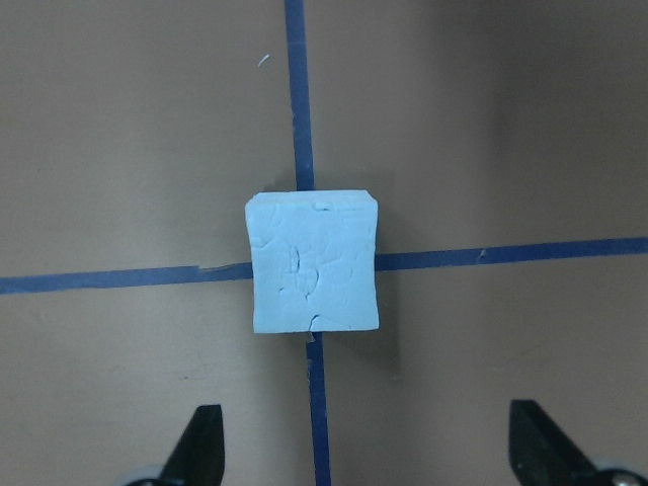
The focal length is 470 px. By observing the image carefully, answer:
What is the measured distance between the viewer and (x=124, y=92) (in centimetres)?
24.8

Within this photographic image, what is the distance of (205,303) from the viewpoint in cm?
27.3

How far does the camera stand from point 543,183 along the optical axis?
0.868 ft

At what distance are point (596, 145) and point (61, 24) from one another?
293 millimetres

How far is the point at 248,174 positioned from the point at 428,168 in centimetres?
10.0

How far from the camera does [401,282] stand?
0.899 ft

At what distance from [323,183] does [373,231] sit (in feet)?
0.212

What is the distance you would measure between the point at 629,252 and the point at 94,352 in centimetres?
32.0

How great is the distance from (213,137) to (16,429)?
0.710 feet

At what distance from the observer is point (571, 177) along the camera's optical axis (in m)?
0.264

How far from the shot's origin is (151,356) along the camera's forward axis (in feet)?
0.914

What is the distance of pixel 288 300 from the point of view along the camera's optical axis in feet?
0.697

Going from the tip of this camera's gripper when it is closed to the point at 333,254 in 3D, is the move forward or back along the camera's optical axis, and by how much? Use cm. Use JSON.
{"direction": "forward", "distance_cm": 4.9}

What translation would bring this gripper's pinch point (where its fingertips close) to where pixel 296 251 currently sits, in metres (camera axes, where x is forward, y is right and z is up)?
(0.048, -0.026, 0.054)

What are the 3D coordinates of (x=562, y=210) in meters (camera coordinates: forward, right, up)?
(0.268, 0.135, 0.020)

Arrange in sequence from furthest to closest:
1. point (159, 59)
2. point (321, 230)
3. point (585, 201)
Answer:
point (585, 201) → point (159, 59) → point (321, 230)

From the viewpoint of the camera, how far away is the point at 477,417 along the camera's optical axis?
0.962 feet

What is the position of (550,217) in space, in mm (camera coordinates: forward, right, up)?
(269, 128, 16)

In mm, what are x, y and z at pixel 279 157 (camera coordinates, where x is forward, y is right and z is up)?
(257, -26, 48)

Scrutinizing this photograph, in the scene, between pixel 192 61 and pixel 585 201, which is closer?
pixel 192 61

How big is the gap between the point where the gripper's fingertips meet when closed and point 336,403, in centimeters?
13.5

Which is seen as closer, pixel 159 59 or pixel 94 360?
pixel 159 59

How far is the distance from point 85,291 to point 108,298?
0.014 meters

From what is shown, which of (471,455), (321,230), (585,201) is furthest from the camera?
(471,455)

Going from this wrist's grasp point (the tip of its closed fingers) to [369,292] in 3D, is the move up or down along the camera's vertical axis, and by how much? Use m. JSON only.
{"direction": "up", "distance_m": 0.036}

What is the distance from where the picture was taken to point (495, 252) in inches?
10.71

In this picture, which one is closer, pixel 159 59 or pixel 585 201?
pixel 159 59
